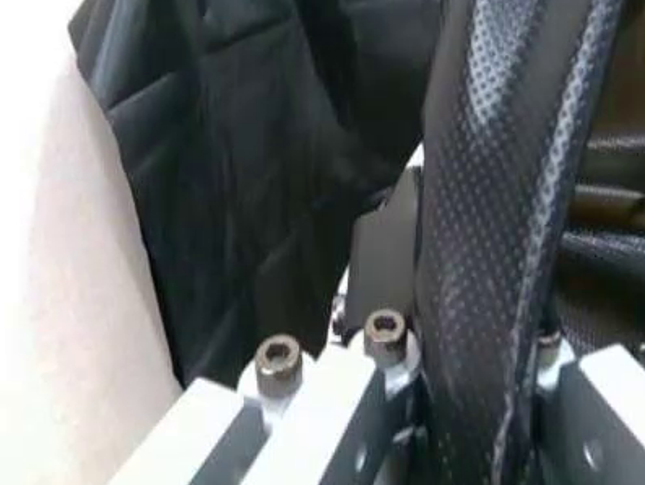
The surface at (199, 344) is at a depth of 33 centimeters.
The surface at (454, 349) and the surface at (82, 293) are 32 centimeters apart.
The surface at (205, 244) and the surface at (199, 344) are 5 centimeters apart.
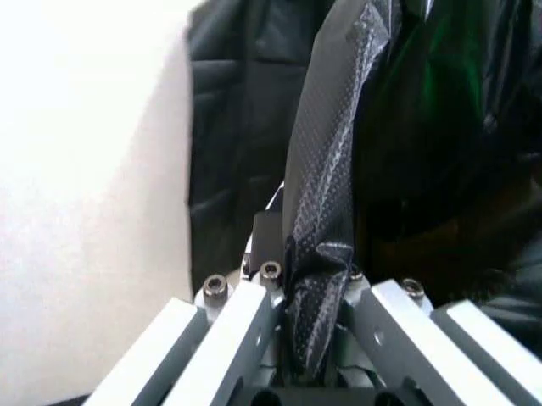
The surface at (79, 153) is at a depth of 33 centimeters.
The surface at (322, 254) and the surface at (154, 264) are 37 centimeters apart.
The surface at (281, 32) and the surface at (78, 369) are 46 centimeters apart.
